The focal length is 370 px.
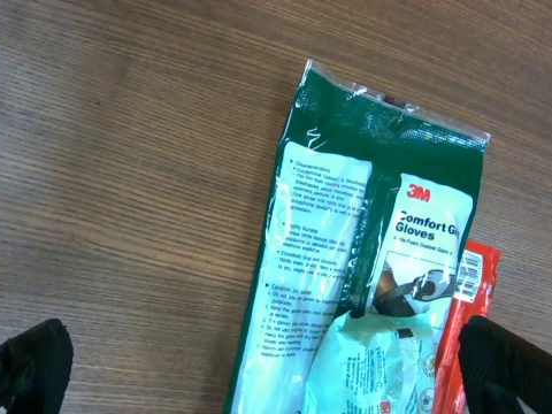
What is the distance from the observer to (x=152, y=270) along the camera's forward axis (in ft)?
0.635

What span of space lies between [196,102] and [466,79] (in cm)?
17.7

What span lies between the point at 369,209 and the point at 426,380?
3.85 inches

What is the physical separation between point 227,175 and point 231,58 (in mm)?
64

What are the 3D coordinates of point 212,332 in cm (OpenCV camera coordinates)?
(-3.5, 6.9, 20.3)

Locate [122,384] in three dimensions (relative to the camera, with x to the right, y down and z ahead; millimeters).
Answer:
(-80, 92, 191)

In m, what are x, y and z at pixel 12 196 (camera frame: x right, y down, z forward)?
(-0.126, -0.005, 0.174)

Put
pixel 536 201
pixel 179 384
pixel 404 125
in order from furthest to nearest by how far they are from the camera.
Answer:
pixel 536 201 → pixel 404 125 → pixel 179 384

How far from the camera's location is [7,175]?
0.570 ft

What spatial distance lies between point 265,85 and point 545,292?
0.248 m

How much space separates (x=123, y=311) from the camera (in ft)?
0.623

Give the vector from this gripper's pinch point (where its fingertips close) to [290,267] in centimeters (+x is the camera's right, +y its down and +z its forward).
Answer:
(1.0, -0.2, 10.3)

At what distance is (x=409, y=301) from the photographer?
22.1cm

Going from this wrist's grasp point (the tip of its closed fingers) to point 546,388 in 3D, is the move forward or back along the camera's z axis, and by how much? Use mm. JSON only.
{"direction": "back", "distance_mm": 31}

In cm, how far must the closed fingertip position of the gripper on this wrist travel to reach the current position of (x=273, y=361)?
11.0

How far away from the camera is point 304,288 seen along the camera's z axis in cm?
20.0

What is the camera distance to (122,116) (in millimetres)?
188

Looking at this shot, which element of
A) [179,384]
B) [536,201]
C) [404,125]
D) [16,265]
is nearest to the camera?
[16,265]

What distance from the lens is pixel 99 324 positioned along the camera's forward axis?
0.187 metres

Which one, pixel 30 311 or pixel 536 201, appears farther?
pixel 536 201

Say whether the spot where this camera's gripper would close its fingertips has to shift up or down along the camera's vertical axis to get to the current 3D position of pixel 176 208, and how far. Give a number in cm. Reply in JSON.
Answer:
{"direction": "up", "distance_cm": 3.3}

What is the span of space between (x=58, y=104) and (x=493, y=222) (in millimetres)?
273

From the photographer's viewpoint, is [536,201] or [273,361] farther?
[536,201]

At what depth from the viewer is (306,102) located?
0.207 meters

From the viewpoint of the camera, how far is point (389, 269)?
0.219 metres

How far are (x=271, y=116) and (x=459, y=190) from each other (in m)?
0.123

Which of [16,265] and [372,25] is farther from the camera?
[372,25]
